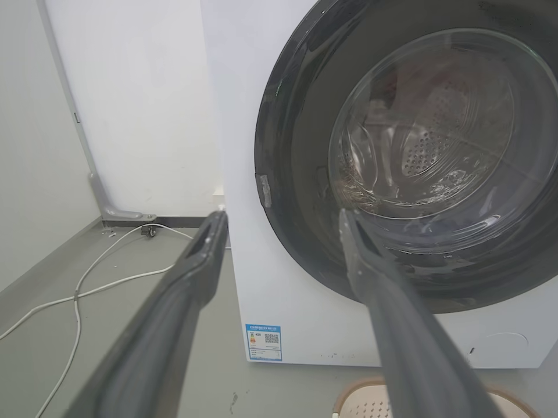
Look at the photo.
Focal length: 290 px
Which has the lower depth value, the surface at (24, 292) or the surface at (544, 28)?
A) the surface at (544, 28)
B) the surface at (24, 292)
A

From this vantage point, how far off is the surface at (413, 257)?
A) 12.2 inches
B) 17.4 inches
B

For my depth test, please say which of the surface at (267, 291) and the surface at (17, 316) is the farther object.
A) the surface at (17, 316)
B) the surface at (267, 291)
A

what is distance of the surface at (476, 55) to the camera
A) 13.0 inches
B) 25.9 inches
A

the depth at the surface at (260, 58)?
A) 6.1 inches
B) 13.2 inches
B

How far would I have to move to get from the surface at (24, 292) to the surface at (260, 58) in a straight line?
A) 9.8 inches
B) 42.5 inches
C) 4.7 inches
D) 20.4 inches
B

